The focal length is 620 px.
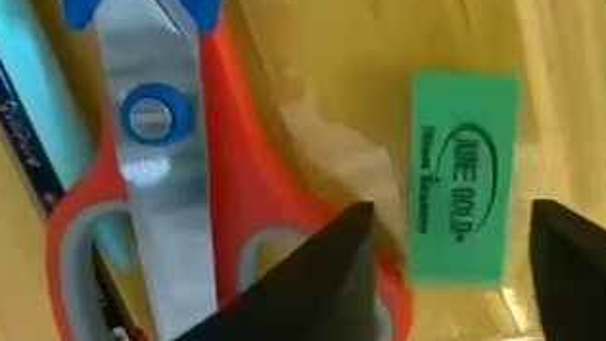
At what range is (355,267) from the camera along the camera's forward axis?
8.2 cm

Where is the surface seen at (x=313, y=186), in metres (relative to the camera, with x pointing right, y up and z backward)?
(0.003, -0.003, -0.135)

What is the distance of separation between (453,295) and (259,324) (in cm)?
8.4

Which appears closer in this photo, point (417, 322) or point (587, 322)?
point (587, 322)

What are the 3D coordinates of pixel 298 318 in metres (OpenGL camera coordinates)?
(0.000, -0.015, -0.067)

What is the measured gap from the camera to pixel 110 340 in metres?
0.145

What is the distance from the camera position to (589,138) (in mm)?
118

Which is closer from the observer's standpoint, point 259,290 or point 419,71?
point 259,290

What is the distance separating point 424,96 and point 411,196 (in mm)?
21

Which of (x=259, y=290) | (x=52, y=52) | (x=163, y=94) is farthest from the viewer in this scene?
(x=52, y=52)

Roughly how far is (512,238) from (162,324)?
73mm

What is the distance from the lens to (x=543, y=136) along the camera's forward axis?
120mm

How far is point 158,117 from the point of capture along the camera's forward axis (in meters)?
0.111

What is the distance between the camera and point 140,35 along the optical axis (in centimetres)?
10.5

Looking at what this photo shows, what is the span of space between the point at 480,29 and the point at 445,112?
0.018 meters

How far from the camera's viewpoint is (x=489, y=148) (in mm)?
112

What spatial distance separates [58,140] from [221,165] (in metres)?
0.035

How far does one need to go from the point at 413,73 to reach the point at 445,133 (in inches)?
0.59

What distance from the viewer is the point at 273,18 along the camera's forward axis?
0.121 metres

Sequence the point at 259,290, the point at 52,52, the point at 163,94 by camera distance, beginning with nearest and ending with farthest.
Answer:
the point at 259,290 < the point at 163,94 < the point at 52,52

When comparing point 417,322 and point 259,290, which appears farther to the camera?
point 417,322

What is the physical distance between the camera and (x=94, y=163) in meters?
0.127

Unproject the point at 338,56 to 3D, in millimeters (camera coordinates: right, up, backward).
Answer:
(7, 22, -121)
